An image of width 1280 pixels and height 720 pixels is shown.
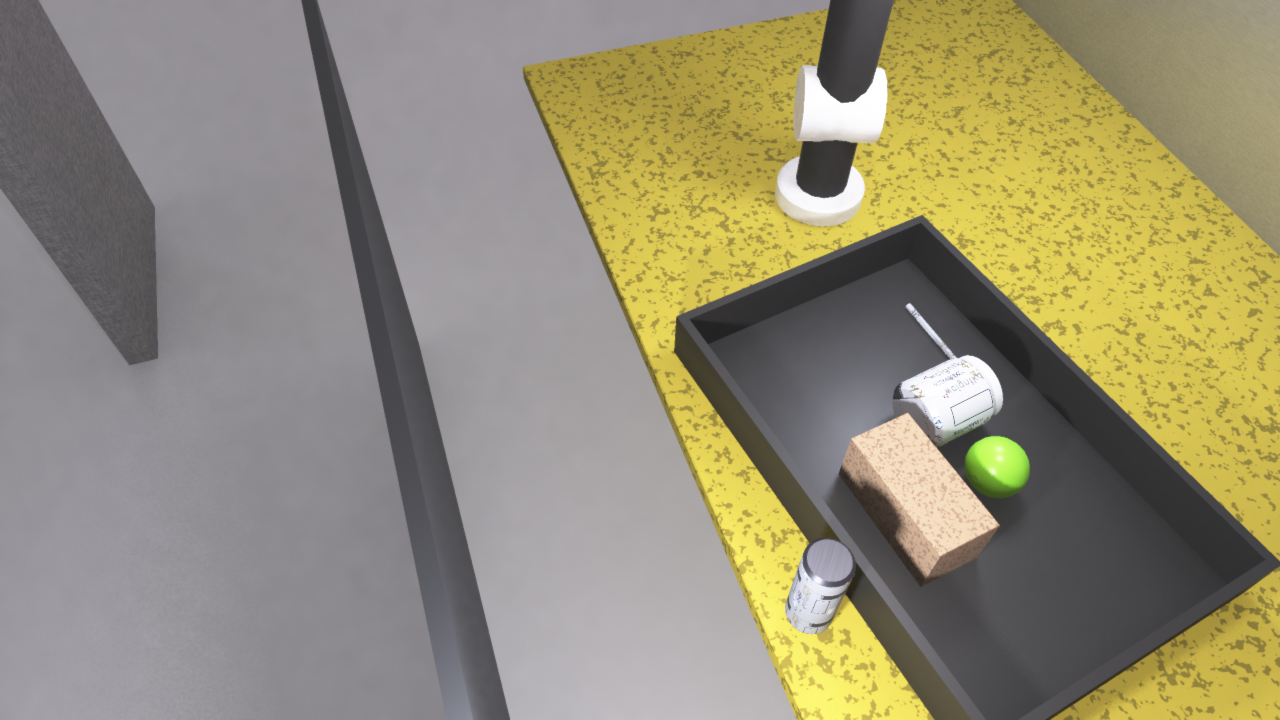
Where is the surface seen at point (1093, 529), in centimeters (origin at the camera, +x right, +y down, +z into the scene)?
(53.3, 19.9, 106.7)

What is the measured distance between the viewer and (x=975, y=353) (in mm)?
1224

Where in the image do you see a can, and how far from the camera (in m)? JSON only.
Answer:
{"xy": [819, 585], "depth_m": 0.889}

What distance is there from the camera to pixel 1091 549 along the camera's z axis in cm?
105.1

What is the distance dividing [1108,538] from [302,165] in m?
2.16

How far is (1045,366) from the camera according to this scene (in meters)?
1.16

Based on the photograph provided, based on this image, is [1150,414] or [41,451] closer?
[1150,414]

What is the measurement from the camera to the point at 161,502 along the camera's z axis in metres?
1.84

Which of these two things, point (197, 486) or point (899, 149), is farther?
point (197, 486)

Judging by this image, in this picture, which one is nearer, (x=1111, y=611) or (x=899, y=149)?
(x=1111, y=611)

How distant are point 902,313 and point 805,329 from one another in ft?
0.47

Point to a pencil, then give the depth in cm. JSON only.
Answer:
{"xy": [930, 331], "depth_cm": 123.6}

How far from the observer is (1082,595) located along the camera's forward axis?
1.02m

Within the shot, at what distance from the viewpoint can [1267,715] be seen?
0.94 m

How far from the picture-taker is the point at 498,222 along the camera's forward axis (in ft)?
7.69

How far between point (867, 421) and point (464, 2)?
7.711 feet

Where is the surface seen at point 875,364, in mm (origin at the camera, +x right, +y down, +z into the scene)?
(314, 6, 1211)

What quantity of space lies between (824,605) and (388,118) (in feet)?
6.96

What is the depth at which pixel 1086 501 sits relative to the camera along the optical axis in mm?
1089
